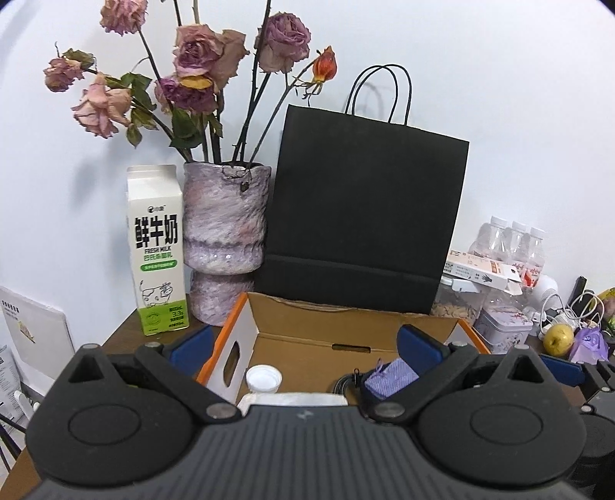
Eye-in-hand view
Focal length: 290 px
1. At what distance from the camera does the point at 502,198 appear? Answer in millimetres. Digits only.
461
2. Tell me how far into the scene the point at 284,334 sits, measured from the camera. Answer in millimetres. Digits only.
408
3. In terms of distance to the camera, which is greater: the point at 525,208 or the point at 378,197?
point at 525,208
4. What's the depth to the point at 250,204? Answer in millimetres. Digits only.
364
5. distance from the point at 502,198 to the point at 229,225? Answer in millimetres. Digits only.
502
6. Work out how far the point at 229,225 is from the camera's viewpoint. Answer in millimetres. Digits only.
356
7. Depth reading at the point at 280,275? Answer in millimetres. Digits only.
391
